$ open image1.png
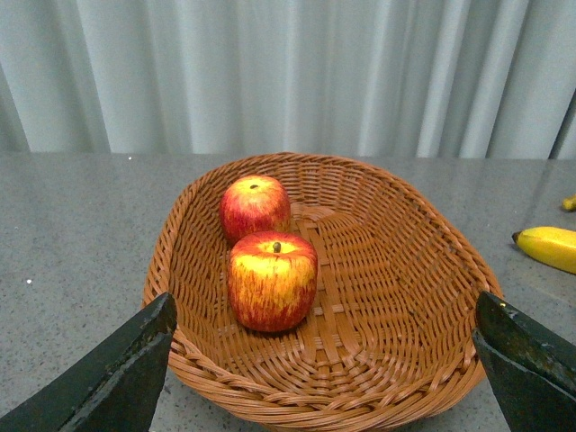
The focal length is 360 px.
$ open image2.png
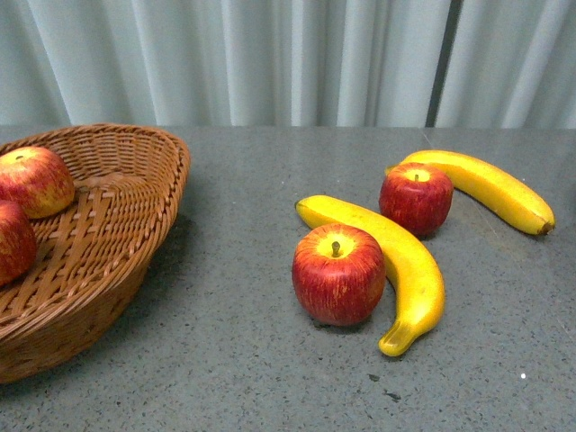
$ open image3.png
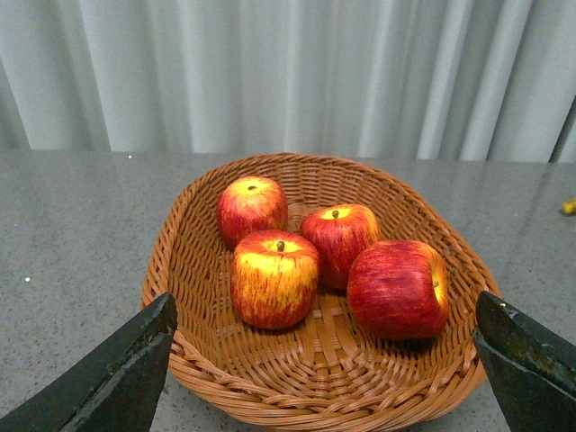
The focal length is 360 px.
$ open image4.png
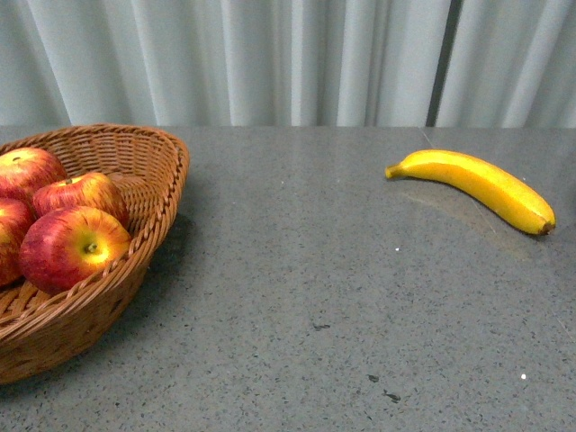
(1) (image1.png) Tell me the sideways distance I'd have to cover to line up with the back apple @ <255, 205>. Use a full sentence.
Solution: I need to move sideways to line up with the back apple @ <255, 205>, and the move is 3.8 cm to the left.
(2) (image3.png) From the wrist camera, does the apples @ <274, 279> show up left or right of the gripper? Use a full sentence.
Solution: With respect to the fingers, the apples @ <274, 279> are located on the left.
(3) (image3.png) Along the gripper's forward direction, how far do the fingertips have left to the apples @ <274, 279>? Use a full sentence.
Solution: The approach-axis offset between the TCP and the apples @ <274, 279> is 11.4 cm.
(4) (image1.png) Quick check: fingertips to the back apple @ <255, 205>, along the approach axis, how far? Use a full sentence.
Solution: Counting only the direction the gripper points, the back apple @ <255, 205> is ahead of the jaw tips by 21.7 cm.
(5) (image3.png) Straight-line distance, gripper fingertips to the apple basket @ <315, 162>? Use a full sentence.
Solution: Measured at the fingertips, my distance to the apple basket @ <315, 162> is 35.9 cm.
